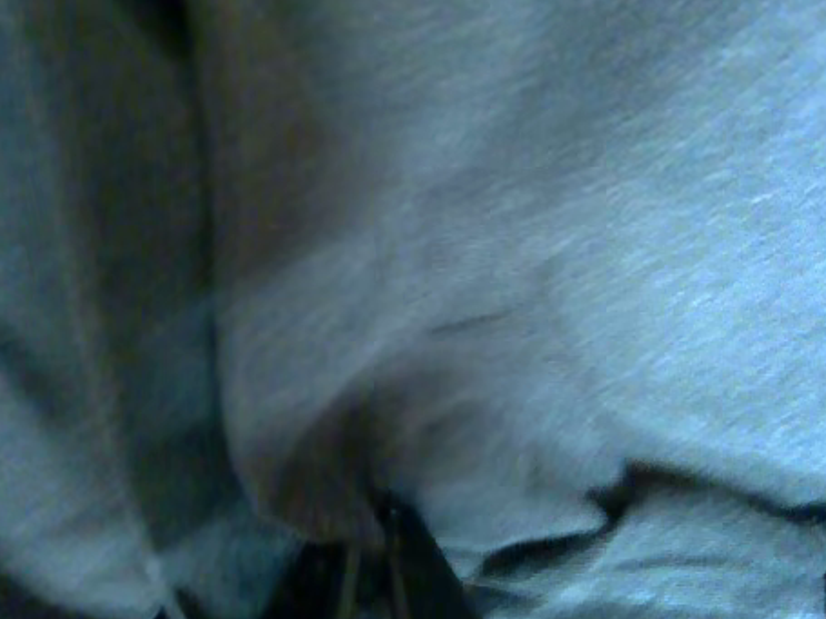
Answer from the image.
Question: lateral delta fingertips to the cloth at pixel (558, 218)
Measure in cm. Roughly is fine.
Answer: Around 3 cm to the right.

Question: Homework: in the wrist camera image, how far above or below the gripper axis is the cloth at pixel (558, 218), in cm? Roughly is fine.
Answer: Nudge it 5 cm up.

